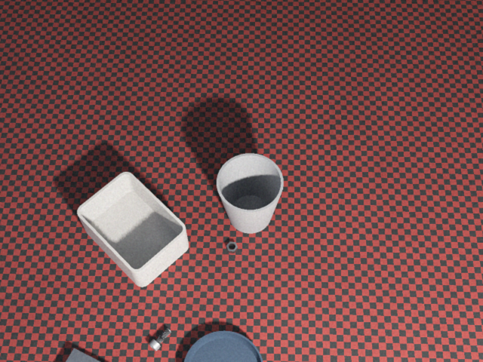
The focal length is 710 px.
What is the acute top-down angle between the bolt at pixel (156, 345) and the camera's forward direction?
About 43°
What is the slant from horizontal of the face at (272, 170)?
About 81°
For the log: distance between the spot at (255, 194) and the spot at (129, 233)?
About 17 cm
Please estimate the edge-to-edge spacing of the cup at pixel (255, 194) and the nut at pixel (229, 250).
About 2 cm
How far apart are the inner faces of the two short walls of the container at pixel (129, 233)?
About 11 cm
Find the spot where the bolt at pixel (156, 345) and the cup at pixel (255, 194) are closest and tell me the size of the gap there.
About 15 cm
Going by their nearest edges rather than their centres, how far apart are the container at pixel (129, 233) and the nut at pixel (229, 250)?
About 5 cm
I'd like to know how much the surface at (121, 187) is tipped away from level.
About 90°
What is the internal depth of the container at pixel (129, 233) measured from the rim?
About 5 cm
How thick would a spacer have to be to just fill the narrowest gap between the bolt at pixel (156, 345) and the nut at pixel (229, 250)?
About 12 cm
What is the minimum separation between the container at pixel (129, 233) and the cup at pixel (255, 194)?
About 5 cm
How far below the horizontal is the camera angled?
About 62°
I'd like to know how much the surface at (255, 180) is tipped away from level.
About 82°
